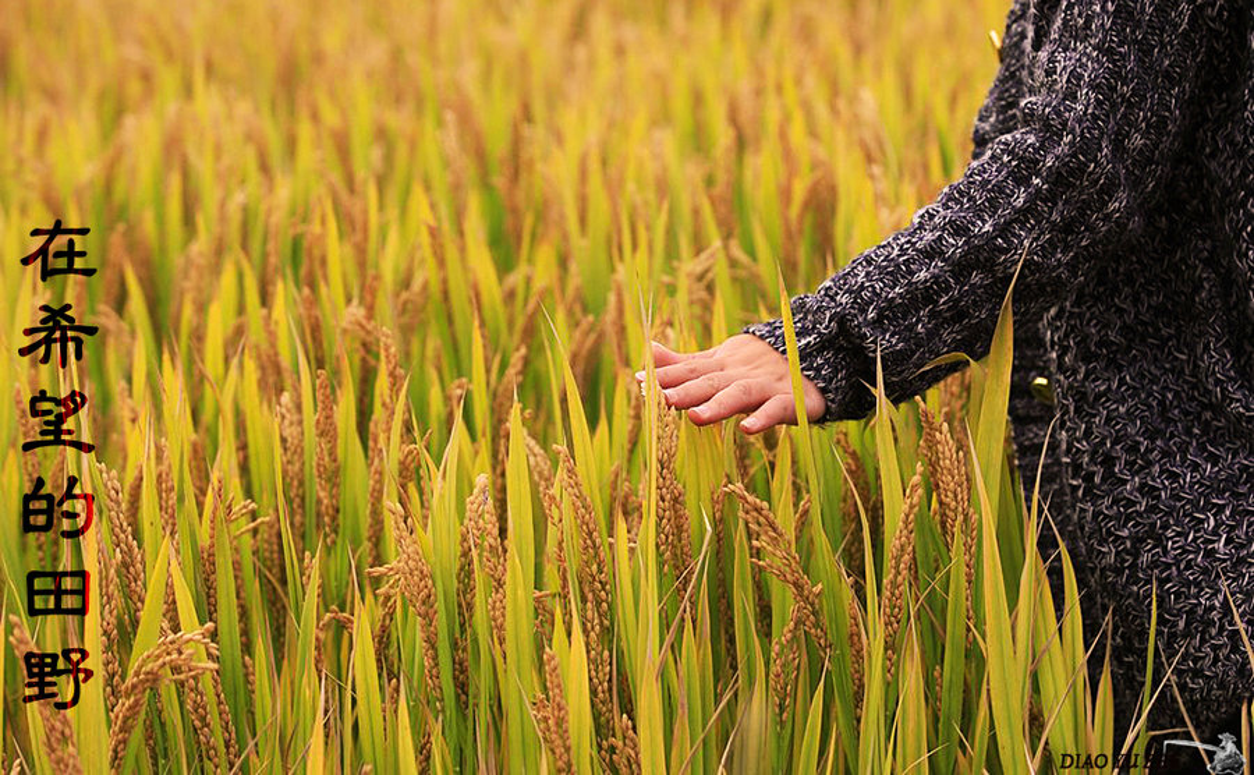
In the real world, how wide is the golden rice stalk at [592, 590]?
0.02 metres
How long would the sleeve cuff at [826, 360] be if I held it up to a ruler?
0.10 metres
How far into the scene is the golden rice stalk at [592, 590], counting from the camera?
1.61 metres
